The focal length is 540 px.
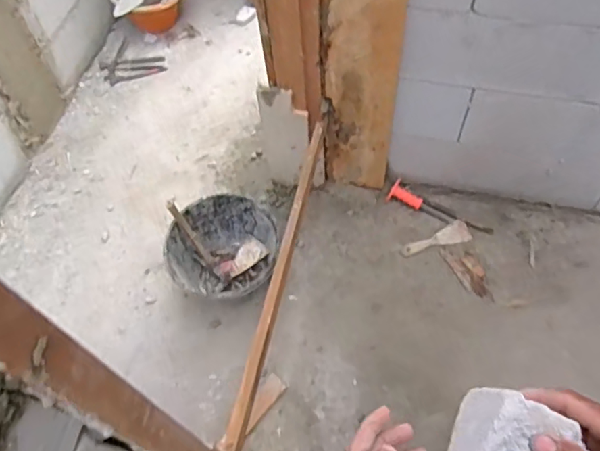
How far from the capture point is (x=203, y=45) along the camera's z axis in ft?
6.418

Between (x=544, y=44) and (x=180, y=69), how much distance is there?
1241mm

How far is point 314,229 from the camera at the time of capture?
61.36 inches

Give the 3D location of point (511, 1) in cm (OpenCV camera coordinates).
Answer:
(40.6, -43.1, 101.8)

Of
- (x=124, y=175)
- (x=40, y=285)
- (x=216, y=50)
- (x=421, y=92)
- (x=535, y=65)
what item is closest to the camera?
(x=535, y=65)

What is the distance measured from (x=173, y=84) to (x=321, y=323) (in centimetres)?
99.8

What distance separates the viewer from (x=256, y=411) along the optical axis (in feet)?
4.210

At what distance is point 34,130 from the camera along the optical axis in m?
1.671

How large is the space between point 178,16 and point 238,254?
104.1cm

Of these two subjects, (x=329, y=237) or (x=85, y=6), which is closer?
(x=329, y=237)

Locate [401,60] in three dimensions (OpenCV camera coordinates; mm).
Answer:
(227, -370, 1197)

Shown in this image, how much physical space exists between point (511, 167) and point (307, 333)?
699 millimetres

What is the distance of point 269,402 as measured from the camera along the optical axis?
1309 mm

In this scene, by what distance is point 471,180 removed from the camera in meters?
1.520

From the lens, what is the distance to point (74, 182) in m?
1.659

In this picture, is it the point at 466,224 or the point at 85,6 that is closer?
the point at 466,224

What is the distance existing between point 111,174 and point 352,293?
0.818m

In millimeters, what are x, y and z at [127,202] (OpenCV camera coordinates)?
(-511, -69, 1615)

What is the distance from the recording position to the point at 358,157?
153.7 cm

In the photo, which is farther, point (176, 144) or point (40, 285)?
point (176, 144)

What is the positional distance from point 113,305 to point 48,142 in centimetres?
63.5

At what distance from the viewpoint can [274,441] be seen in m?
1.279

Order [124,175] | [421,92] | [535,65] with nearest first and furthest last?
[535,65] → [421,92] → [124,175]
